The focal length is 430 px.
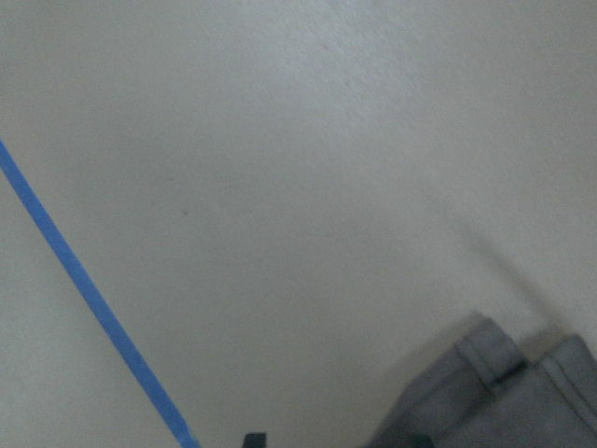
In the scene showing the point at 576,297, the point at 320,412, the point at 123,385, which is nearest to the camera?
the point at 576,297

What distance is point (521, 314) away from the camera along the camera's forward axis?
0.195m

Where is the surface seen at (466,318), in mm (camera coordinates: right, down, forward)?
(78, 45, 202)

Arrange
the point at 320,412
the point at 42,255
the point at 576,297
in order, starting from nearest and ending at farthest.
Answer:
the point at 576,297
the point at 320,412
the point at 42,255

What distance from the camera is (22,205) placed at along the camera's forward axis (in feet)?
0.876

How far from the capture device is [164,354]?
23.6cm

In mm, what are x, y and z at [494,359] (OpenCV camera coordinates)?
(89, 63, 197)

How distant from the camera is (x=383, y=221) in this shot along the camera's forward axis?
0.705ft

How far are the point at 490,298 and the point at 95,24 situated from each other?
0.906 ft

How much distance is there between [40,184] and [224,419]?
0.180 metres

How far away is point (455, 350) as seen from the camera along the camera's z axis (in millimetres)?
202

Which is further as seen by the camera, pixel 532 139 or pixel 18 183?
pixel 18 183

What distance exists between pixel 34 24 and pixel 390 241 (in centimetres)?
26.6

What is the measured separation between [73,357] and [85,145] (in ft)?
0.413

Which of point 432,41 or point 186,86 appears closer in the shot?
point 432,41

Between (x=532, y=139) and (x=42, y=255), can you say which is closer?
(x=532, y=139)

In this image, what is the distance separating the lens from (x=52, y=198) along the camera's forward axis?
0.263 m

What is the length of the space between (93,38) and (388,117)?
7.46 inches

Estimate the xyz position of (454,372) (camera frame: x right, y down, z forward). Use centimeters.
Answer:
(7.2, 7.0, 20.2)

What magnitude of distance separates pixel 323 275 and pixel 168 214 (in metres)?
0.096

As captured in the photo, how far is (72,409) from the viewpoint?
0.244 m

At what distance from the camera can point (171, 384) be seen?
0.233 m

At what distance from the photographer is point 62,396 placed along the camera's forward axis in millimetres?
247
